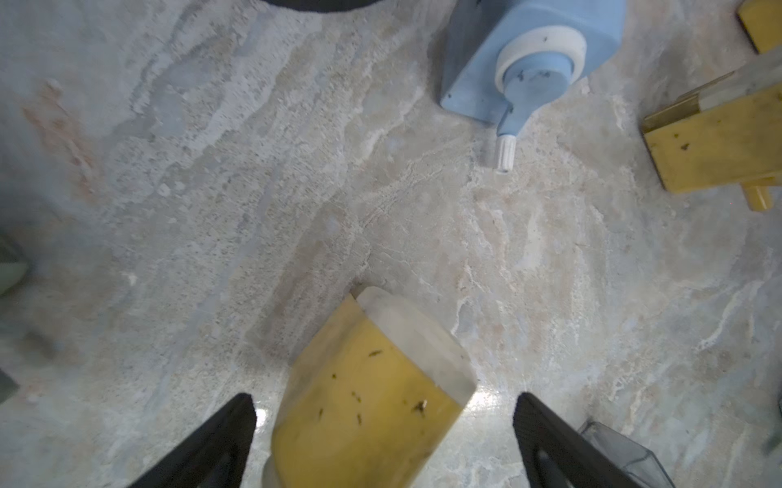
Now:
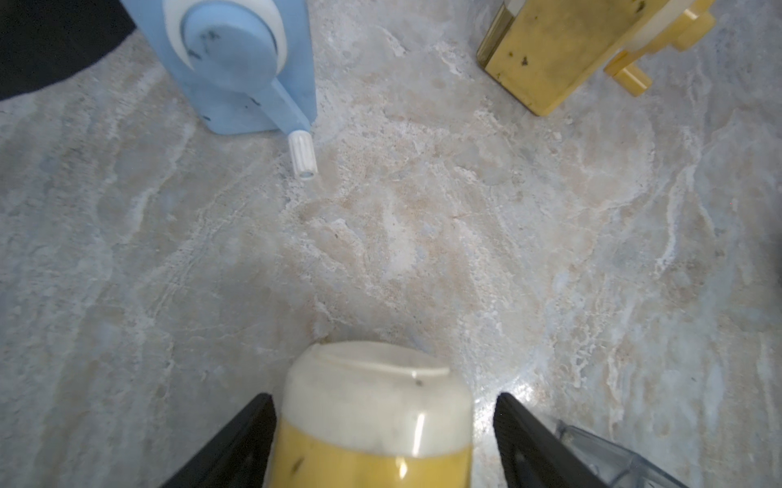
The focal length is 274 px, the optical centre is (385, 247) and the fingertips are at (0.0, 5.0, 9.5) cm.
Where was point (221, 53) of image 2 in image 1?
[537, 84]
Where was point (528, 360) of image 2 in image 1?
[586, 368]
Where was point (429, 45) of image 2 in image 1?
[609, 94]
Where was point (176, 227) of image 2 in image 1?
[392, 167]
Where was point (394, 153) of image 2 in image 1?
[553, 175]
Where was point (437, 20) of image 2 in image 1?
[623, 73]
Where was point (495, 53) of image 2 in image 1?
[662, 128]
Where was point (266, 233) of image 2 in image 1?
[448, 199]
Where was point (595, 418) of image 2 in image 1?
[613, 425]
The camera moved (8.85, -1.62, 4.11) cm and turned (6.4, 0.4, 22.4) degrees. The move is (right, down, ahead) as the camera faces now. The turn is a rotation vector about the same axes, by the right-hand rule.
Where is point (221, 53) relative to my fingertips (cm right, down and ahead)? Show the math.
In image 1: (537, 84)
Lens distortion: small
With the camera's turn undone = (537, 84) rotated by (-6.4, -0.4, -22.4) degrees = (462, 82)
Disparity in x = 462 − 221 = 241 px
Pixels from centre = 462 − 385 = 77 px
Depth = (focal length × move right − pixels from centre × move ahead) / disparity = (274 × 8.85 − 77 × 4.11) / 241 = (2424.9 − 316.47) / 241 = 2108.43 / 241 = 8.7 cm
Right of the camera ≈ -5.2 cm
Down from the camera ≈ -5.8 cm
Offset = (right, down, depth) − fingertips = (-5.2, -5.8, 8.7) − (0.0, 5.0, 9.5) = (-5.2, -10.8, -0.8) cm
Is that point where the fingertips would close? no
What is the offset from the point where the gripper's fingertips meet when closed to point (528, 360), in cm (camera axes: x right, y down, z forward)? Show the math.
In image 1: (586, 368)
Lens distortion: small
With the camera's turn undone = (586, 368) rotated by (-6.4, -0.4, -22.4) degrees = (629, 314)
Disparity in x = 629 − 528 = 101 px
Pixels from centre = 629 − 385 = 244 px
Depth = (focal length × move right − pixels from centre × move ahead) / disparity = (274 × 8.85 − 244 × 4.11) / 101 = (2424.9 − 1002.84) / 101 = 1422.06 / 101 = 14.1 cm
Right of the camera ≈ 7.4 cm
Down from the camera ≈ 5.4 cm
Offset = (right, down, depth) − fingertips = (7.4, 5.4, 14.1) − (0.0, 5.0, 9.5) = (7.4, 0.4, 4.6) cm
Is that point where the fingertips would close? no
